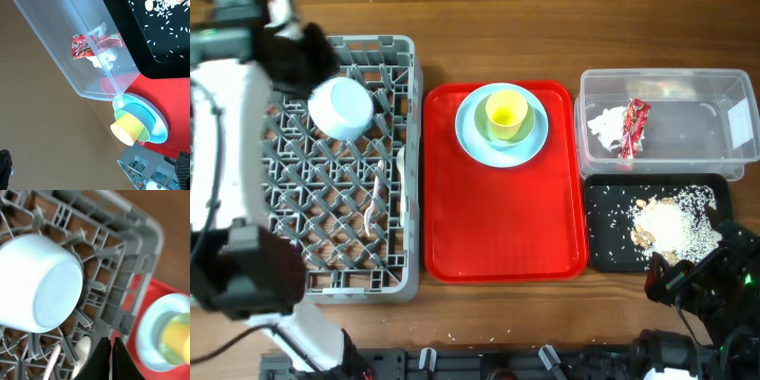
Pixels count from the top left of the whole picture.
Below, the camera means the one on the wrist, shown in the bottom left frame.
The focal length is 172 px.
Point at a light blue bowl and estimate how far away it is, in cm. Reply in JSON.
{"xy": [29, 282], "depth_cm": 17.0}
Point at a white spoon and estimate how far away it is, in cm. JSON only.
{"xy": [81, 348], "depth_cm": 28.7}
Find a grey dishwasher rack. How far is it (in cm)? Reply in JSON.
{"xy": [146, 248], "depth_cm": 26.9}
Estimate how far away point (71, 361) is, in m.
0.231
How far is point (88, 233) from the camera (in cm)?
29.8
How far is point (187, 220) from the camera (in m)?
0.404
